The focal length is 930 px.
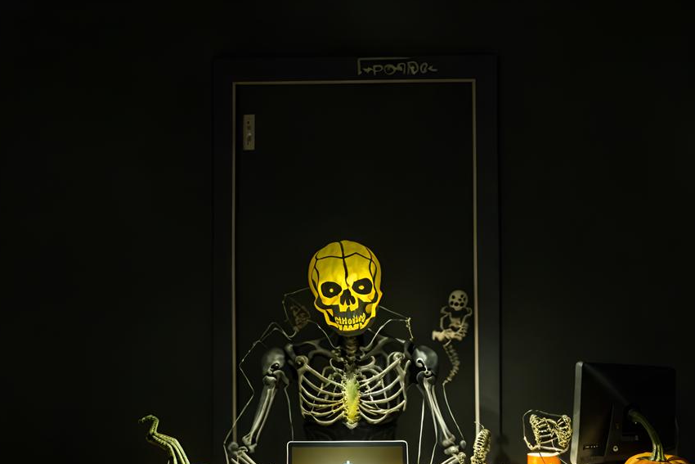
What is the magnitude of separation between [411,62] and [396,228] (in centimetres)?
67

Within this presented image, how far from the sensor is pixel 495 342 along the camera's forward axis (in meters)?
3.67

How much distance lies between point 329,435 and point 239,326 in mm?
627

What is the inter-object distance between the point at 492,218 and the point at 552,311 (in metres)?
0.44

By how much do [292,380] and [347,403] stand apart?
353 millimetres

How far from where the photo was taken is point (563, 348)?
3.69m

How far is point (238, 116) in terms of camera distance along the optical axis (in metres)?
3.80

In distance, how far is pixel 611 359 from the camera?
3674 mm

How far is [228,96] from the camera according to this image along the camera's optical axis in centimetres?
379

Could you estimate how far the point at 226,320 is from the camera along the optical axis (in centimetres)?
374

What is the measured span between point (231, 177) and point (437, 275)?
913mm

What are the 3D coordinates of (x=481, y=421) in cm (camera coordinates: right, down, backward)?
(53, 74, -366)

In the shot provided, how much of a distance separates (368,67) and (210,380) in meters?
1.40

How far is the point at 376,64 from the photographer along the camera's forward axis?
3757 mm

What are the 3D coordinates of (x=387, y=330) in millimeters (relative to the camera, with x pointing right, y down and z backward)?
(163, 391, -3729)

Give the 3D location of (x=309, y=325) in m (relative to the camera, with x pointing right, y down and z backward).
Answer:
(-0.15, 0.37, -3.75)

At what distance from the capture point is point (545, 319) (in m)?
3.70

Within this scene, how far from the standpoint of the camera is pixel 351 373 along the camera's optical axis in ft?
11.1
